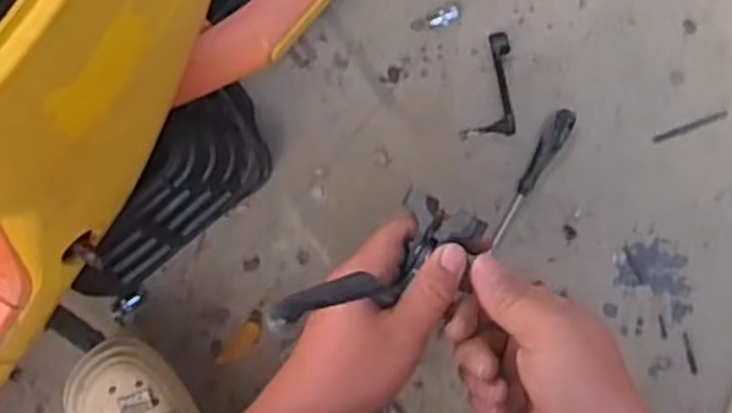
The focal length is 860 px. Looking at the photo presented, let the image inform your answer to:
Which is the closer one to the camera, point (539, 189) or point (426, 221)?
point (426, 221)

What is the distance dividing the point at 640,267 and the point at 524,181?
16.9 centimetres

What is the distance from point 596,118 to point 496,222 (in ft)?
0.58

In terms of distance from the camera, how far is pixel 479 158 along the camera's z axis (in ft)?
3.38

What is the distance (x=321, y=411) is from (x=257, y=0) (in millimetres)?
467

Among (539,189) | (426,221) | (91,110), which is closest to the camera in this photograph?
(426,221)

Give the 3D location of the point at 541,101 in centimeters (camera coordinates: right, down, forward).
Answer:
(21.2, -12.7, 102.7)

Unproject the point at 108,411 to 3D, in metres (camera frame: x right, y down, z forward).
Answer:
(-0.269, 0.214, 0.905)

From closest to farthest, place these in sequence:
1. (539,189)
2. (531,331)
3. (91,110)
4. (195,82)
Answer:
1. (531,331)
2. (91,110)
3. (195,82)
4. (539,189)

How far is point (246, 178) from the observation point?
38.36 inches

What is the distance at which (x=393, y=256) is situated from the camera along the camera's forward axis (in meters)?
0.49

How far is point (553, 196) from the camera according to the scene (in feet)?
3.31

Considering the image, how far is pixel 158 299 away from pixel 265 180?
0.20m

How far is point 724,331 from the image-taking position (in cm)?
96.6

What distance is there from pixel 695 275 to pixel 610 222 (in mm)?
116

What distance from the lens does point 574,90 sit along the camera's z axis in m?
1.03

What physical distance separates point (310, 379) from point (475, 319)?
97 mm

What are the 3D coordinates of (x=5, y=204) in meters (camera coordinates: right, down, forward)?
(-0.262, -0.002, 0.637)

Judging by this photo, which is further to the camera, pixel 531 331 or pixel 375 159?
pixel 375 159

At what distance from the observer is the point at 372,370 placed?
46.2cm

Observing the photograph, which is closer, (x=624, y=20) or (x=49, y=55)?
(x=49, y=55)

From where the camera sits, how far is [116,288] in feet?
3.23

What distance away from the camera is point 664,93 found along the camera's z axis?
40.30 inches
